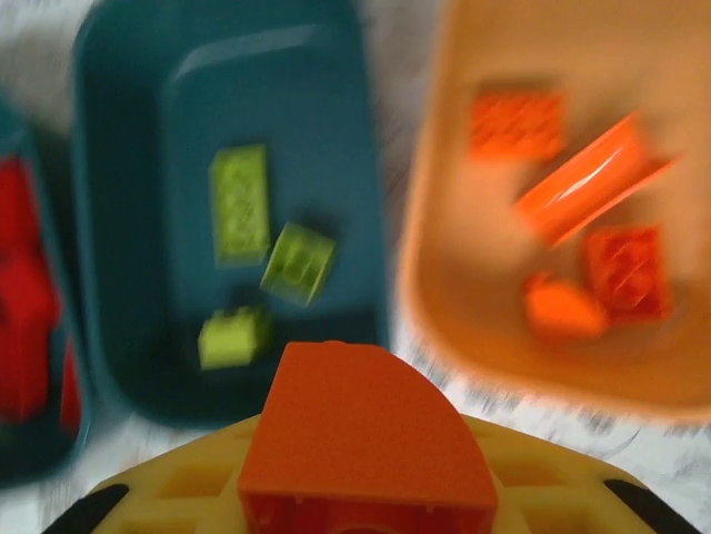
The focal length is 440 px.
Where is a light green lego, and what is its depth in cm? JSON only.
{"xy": [238, 171], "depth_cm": 27.0}
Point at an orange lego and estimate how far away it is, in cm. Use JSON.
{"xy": [353, 453], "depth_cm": 6.0}
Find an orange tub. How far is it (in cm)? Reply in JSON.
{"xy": [618, 58], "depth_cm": 23.7}
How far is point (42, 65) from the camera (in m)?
0.313
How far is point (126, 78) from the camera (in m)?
0.258
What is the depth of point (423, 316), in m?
0.203
